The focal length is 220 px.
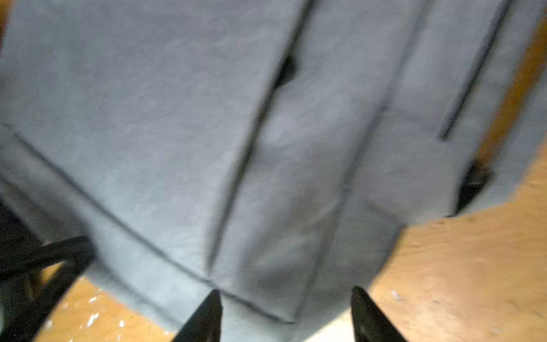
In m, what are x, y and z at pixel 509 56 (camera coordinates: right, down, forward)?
(0.111, -0.050, 0.101)

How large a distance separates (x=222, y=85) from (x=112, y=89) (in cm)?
6.7

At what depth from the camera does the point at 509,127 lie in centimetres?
10.7

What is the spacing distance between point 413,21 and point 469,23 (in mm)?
25

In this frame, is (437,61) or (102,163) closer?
(437,61)

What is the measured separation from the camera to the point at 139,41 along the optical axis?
119 mm

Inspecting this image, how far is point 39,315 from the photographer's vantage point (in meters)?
0.111

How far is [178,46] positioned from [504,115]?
16.9 cm

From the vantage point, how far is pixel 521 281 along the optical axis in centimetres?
10.8

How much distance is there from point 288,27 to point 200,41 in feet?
0.147

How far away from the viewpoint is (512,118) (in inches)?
4.17

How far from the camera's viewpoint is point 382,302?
129 millimetres

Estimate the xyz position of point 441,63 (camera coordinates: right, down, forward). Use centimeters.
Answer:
(8.2, -4.9, 10.5)

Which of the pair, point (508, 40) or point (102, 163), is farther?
point (102, 163)

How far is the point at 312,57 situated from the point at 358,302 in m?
0.105

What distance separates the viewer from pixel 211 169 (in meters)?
0.112

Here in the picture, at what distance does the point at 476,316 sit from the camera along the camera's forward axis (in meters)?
0.113

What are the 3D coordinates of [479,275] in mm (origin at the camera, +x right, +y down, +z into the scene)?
(112, 53, 114)

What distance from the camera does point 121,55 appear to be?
12.2 cm
